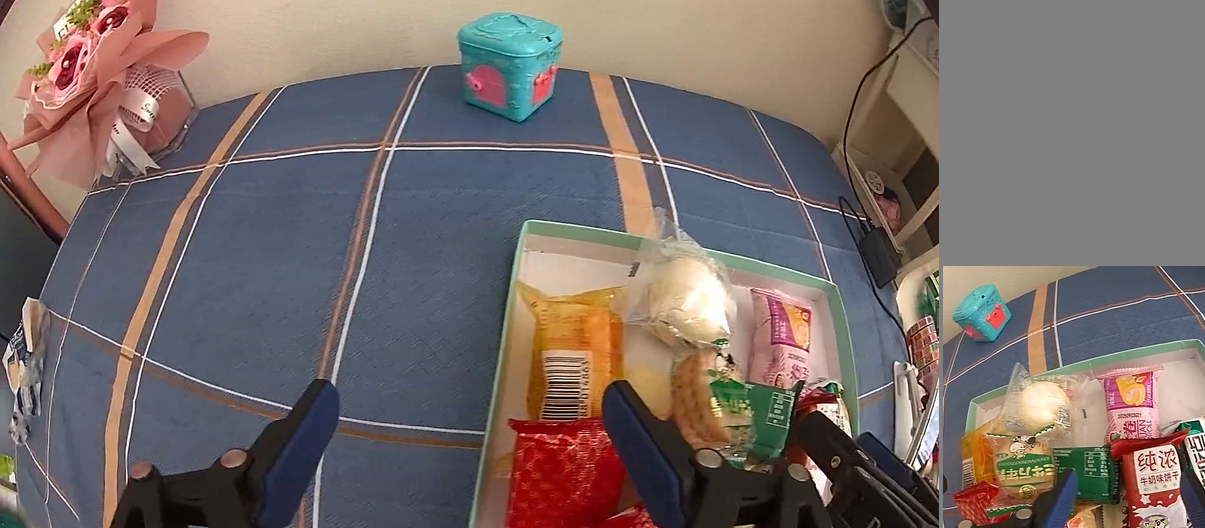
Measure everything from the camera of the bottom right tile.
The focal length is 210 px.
- Camera distance of the red milk biscuit pack at (1153, 490)? Write numbers in words.
- Thirteen centimetres.
- Does the spot at (1065, 328) fall at a range of less than 40 centimetres from the camera? Reply YES or NO.
- YES.
- The spot at (1115, 290) and the spot at (1172, 317): which is further from the camera?
- The spot at (1115, 290).
- How much more distant from the viewpoint is the spot at (1027, 364) than the spot at (1059, 411)? Write numbers in words.
- Ten centimetres.
- camera to the spot at (992, 411) distance pls
Write numbers in words.
- Twenty-eight centimetres.
- How far is the spot at (1071, 323) from where the picture was taken? Write numbers in words.
- Thirty centimetres.
- what's the real distance the spot at (1059, 411) to the red milk biscuit pack at (1153, 490)
Write numbers in words.
- Eleven centimetres.
